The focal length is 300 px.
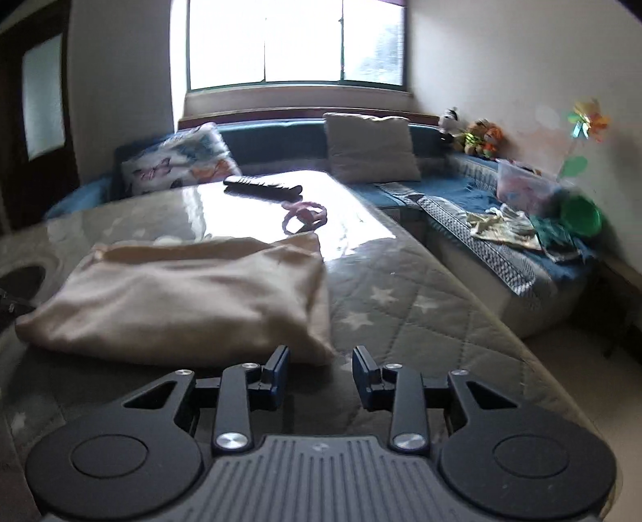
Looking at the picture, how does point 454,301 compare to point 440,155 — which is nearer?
point 454,301

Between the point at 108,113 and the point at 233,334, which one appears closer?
the point at 233,334

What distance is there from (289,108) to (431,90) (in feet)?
4.21

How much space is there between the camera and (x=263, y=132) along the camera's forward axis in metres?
1.76

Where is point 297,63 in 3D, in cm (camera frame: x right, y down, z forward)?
(-20.9, -180.1, 232.9)

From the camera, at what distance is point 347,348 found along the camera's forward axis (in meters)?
0.20

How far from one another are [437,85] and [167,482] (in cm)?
288.2

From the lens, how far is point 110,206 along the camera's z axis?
51.1 centimetres

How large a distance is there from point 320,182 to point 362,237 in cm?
24.6

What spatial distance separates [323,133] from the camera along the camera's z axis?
6.107 feet

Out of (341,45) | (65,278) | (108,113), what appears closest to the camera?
(65,278)

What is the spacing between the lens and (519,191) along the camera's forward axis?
1.36 m

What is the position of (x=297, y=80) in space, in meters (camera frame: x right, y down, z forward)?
(-0.214, -1.646, 2.406)

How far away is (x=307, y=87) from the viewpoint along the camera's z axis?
233.5cm

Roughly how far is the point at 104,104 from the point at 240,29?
4.452 feet

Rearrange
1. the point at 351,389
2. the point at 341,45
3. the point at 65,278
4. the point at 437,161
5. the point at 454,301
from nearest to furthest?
the point at 351,389, the point at 454,301, the point at 65,278, the point at 437,161, the point at 341,45

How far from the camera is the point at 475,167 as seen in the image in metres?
1.77

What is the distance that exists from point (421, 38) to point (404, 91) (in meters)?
0.61

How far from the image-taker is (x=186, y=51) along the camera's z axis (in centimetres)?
197.6

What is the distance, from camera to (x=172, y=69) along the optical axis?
155.0 cm

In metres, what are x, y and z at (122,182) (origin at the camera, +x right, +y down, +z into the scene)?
(-1.215, -0.501, 1.527)

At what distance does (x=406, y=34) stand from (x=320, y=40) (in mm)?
908
